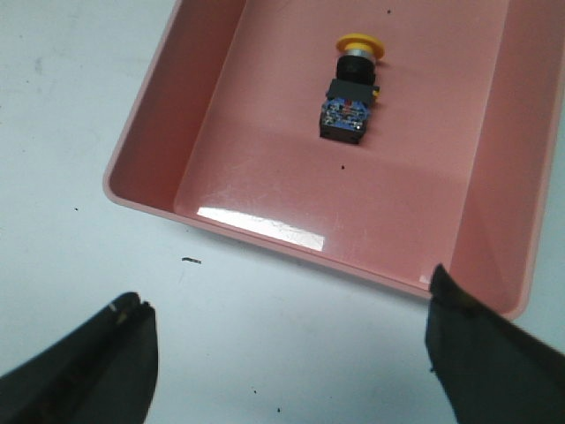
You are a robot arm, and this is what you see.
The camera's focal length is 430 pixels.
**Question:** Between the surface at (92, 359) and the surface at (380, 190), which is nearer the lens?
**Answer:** The surface at (92, 359) is closer.

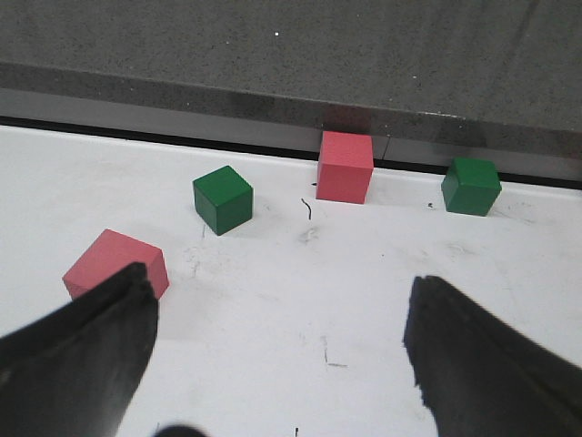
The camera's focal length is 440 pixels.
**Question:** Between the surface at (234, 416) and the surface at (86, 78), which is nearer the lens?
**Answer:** The surface at (234, 416) is closer.

